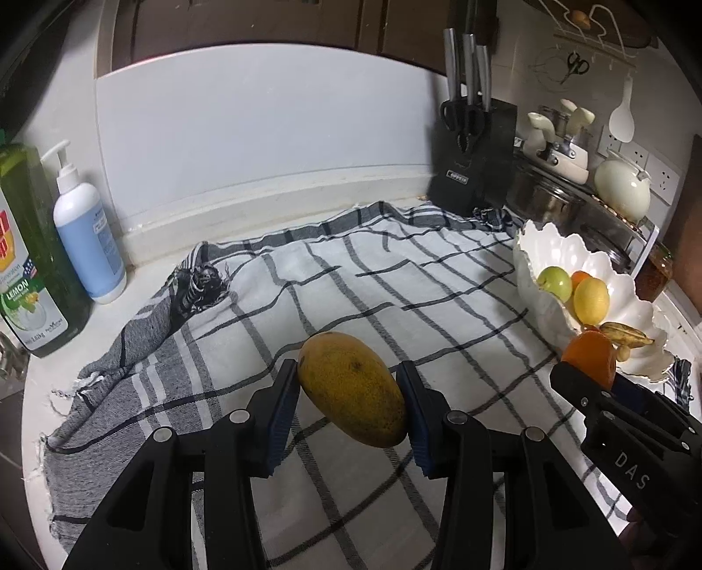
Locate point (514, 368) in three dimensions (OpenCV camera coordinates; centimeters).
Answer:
(15.4, 6.5, 20.9)

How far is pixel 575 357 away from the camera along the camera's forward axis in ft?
0.386

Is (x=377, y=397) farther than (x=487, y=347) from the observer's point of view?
No

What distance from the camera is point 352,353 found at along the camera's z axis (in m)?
0.098

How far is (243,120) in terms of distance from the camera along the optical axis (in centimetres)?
25.4

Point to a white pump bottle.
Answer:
[88,237]

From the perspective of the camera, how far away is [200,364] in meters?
0.184

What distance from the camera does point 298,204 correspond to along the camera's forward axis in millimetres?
356

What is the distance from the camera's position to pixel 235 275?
0.794 ft

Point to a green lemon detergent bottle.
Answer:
(31, 250)

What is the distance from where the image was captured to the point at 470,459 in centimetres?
5.5

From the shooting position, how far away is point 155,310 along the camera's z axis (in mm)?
183

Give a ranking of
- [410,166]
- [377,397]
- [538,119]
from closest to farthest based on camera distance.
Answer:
[377,397]
[538,119]
[410,166]

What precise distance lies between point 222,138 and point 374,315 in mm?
268

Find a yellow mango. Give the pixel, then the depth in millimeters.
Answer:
(351,388), 89 millimeters

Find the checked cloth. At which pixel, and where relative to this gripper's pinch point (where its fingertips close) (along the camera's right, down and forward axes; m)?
[307, 285], offset (-0.039, -0.046, 0.130)

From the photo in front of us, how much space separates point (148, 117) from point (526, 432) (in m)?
0.381

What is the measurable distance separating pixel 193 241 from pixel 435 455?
1.124ft

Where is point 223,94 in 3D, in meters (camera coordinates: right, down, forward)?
(-0.141, -0.231, 0.217)

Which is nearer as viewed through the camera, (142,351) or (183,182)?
(142,351)

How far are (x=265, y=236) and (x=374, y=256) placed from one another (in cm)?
13.4
